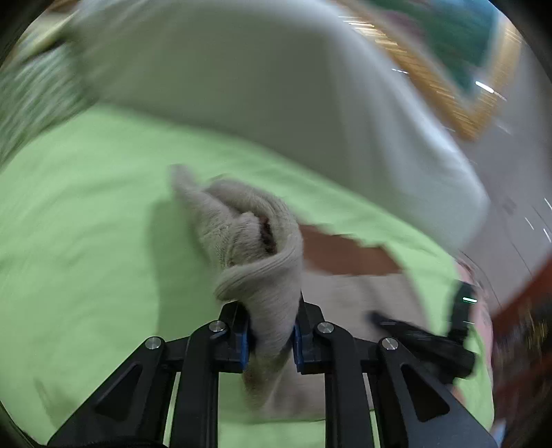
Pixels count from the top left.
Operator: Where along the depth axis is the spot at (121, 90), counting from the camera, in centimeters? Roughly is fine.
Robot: Estimated at 29 centimeters.
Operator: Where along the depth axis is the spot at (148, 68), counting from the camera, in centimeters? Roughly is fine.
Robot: Estimated at 27 centimeters.
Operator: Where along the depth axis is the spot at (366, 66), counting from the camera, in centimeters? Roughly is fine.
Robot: Estimated at 31 centimeters.
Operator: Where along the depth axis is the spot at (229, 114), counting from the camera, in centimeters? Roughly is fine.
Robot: Estimated at 37 centimeters.
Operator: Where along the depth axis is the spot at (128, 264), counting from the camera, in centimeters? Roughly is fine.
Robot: Estimated at 21 centimeters.
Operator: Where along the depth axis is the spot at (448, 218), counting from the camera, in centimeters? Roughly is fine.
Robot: Estimated at 59 centimeters.
